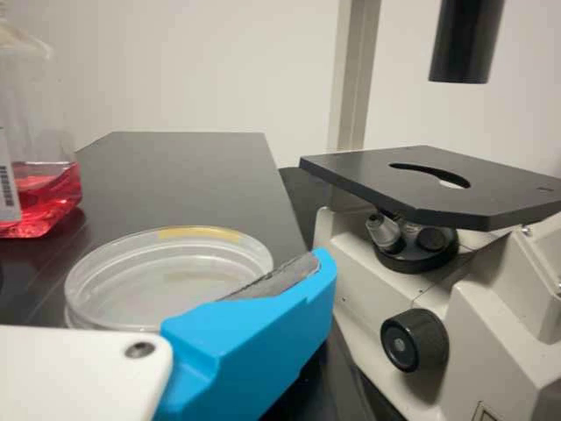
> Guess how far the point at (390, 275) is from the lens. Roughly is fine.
35 centimeters
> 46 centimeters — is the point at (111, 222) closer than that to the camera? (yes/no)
yes
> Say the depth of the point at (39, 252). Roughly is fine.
24 centimeters
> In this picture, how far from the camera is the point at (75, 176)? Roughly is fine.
30 centimeters
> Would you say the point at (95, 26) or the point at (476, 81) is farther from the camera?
the point at (95, 26)
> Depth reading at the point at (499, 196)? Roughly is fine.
29 centimeters
